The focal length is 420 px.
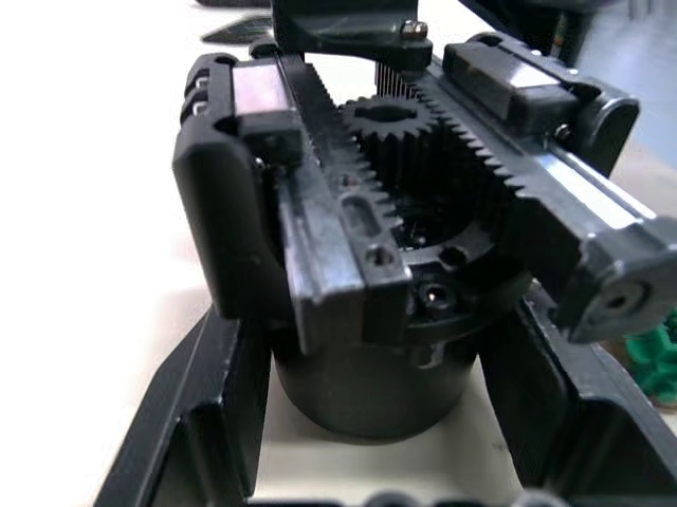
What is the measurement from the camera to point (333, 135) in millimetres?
60

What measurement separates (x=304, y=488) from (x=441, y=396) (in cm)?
3.2

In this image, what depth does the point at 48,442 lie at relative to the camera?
0.084m

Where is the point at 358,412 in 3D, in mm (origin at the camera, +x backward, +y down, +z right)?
(-75, 29, 4)

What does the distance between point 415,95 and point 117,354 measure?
8.8 centimetres

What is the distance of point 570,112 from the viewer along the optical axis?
0.061 meters

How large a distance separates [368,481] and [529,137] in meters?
0.068

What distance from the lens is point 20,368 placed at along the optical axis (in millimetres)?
97

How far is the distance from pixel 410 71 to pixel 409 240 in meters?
0.033

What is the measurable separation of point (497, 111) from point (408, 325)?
36 millimetres

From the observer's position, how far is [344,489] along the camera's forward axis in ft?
0.262

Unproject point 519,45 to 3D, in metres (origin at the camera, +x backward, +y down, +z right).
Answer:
(-0.071, -0.035, 0.031)

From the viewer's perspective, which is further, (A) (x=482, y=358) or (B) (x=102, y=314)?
(B) (x=102, y=314)

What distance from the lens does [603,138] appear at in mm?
60

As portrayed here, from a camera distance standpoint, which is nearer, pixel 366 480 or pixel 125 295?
pixel 366 480

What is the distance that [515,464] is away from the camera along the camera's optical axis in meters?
0.075

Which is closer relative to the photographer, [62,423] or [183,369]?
[183,369]

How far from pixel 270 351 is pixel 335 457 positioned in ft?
0.084

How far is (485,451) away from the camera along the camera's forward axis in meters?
0.085

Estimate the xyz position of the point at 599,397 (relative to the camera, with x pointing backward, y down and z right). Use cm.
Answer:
(-5.7, 2.0, 3.6)

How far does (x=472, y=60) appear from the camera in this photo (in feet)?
0.223
